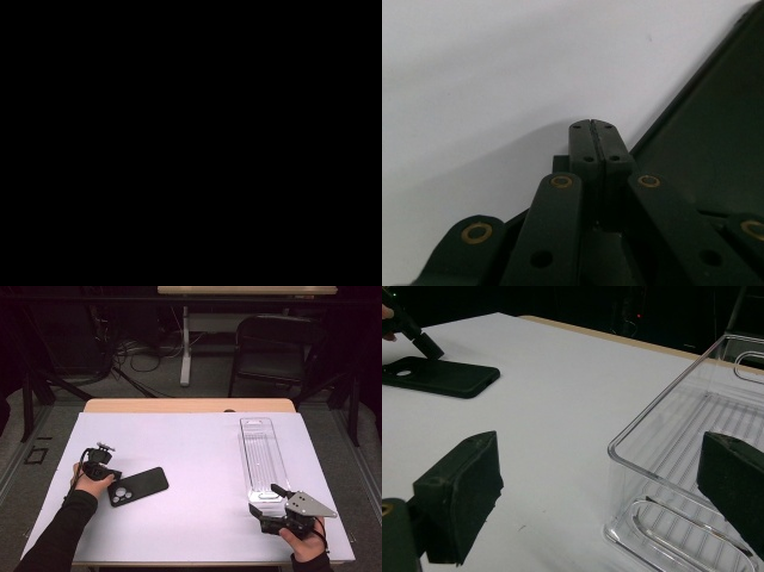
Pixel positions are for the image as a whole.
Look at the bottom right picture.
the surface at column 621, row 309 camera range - 1.88 m
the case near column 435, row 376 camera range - 0.34 m
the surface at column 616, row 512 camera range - 0.15 m
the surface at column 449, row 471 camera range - 0.06 m
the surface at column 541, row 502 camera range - 0.19 m
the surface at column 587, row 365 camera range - 0.40 m
